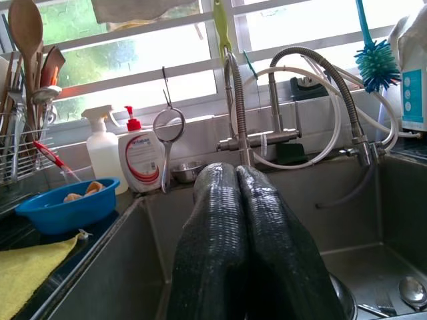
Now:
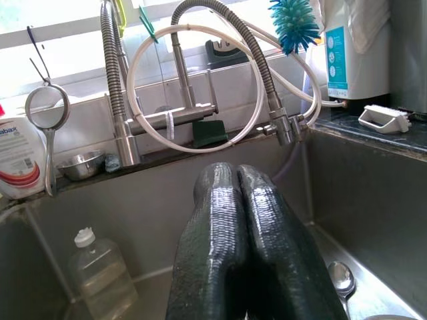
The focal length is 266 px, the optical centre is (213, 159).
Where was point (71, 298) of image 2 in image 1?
[165, 279]
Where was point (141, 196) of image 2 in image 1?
hidden
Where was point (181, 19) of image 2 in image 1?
[278, 62]
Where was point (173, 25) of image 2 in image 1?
[271, 66]
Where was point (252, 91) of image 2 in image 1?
[330, 120]
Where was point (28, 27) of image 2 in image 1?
[163, 67]
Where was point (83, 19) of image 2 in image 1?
[202, 61]
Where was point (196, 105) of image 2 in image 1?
[283, 129]
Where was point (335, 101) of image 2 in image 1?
[410, 132]
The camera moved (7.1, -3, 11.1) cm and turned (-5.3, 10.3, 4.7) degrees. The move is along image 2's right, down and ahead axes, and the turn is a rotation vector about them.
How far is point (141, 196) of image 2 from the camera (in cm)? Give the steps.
Same point in image 1: hidden, so can't triangulate
Depth by eye ≈ 48.9 cm
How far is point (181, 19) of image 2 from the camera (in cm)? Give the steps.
Same point in image 1: (278, 62)
Lens distortion: small
With the camera's turn undone = (278, 62) rotated by (5.3, -10.3, -4.7) degrees = (221, 33)
Shift in x = 221 - 181 = 40 px
Pixels from centre = 221 - 213 = 8 px
Depth = (focal length × move right - pixels from centre × move ahead) / shift = (266 × 7.1 - 8 × 11.1) / 40 = (1888.6 - 88.8) / 40 = 1799.8 / 40 = 45.0 cm
